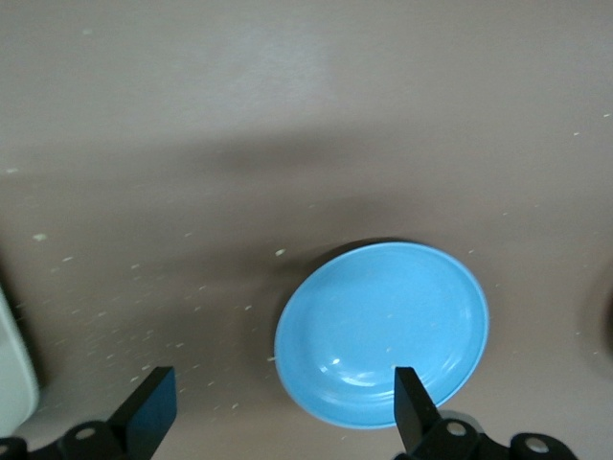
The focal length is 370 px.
Is the blue plate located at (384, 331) on the gripper's right or left side?
right
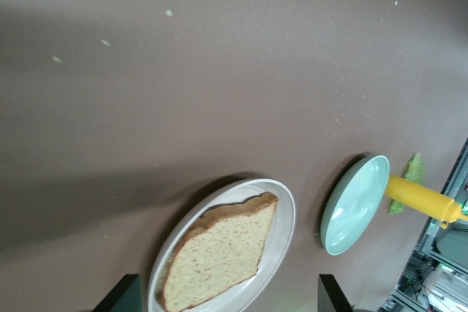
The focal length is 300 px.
Is the beige plate located at (282, 241) on the gripper's right or left side?
right
